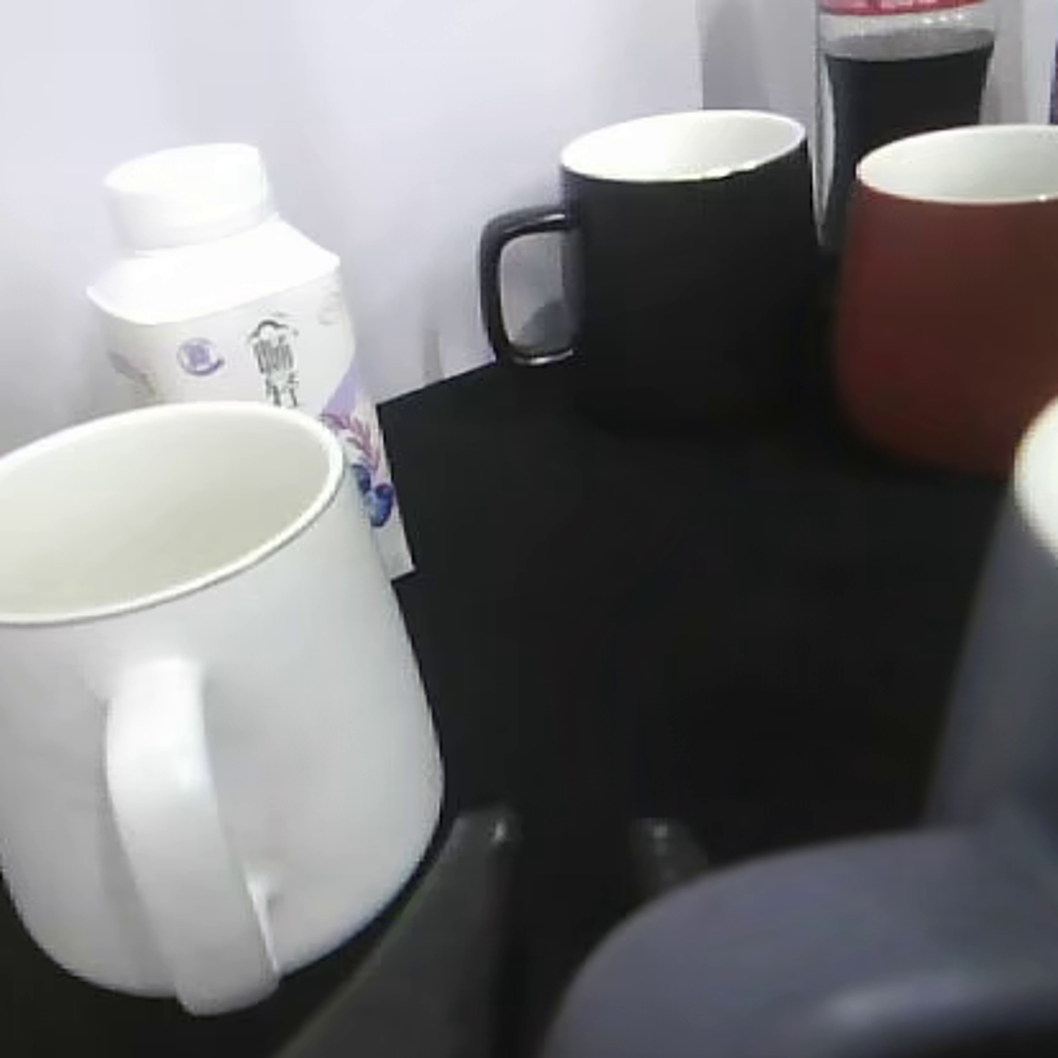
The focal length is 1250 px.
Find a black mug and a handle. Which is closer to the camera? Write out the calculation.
Black mug: at (688, 215), depth ≈ 38.5 cm
Handle: at (205, 905), depth ≈ 18.4 cm
Compare the depths: 18.4 < 38.5
Closer: handle
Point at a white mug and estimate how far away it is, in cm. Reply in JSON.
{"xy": [167, 640], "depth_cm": 20.2}
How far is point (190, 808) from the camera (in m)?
0.182
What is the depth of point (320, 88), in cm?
42.1
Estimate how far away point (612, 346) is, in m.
0.413
